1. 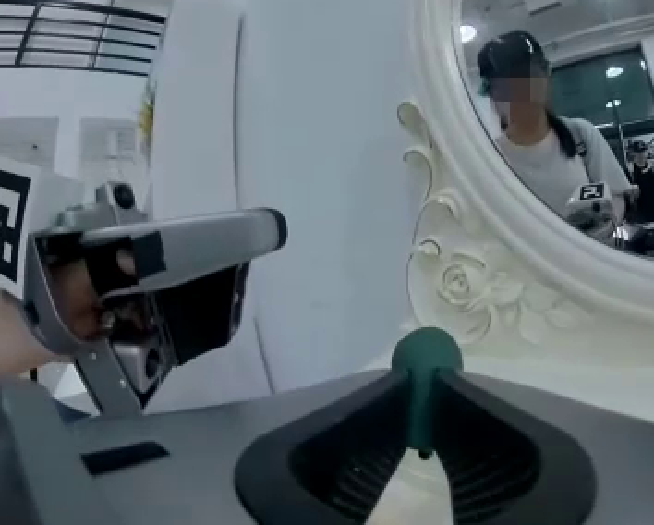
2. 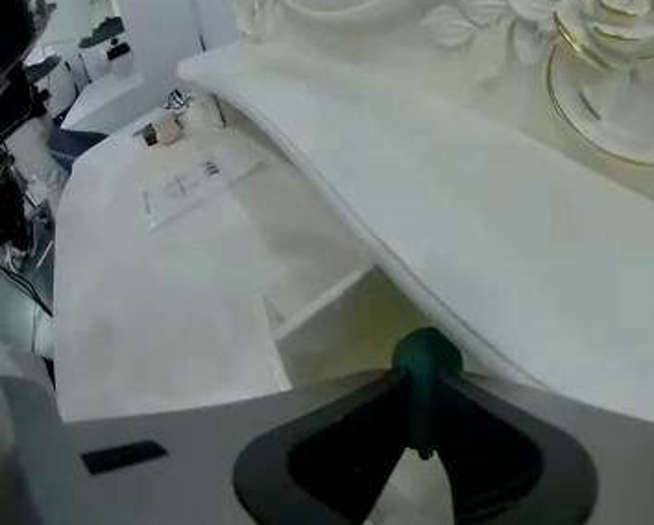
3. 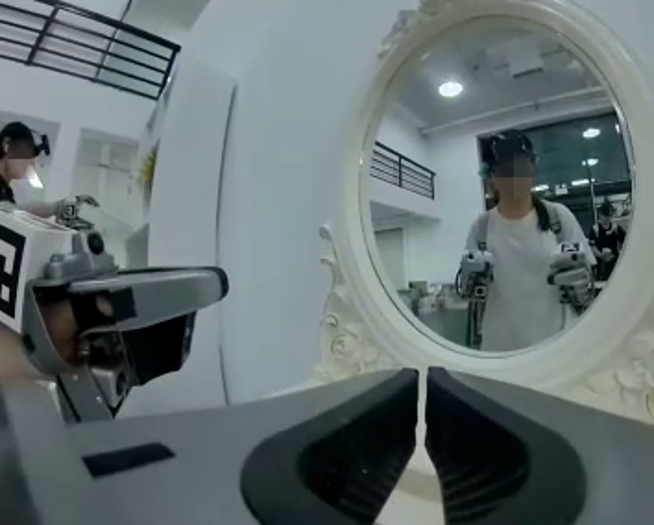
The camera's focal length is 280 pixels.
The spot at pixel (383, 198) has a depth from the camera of 51.6 centimetres.
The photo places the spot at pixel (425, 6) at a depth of 36.2 centimetres.
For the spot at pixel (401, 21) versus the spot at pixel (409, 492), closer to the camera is the spot at pixel (409, 492).
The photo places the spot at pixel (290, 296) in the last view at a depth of 73.5 centimetres.
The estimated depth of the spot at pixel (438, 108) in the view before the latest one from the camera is 17.1 centimetres.
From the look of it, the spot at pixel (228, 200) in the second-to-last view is 31.0 centimetres from the camera.
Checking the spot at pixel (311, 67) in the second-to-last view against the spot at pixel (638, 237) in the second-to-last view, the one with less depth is the spot at pixel (638, 237) in the second-to-last view.
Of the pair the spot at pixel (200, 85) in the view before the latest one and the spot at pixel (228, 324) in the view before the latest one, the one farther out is the spot at pixel (200, 85) in the view before the latest one.
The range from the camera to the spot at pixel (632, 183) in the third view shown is 18.6 centimetres.
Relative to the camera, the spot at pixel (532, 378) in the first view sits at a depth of 22.2 centimetres.
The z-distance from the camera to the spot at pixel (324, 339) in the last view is 58.2 centimetres.
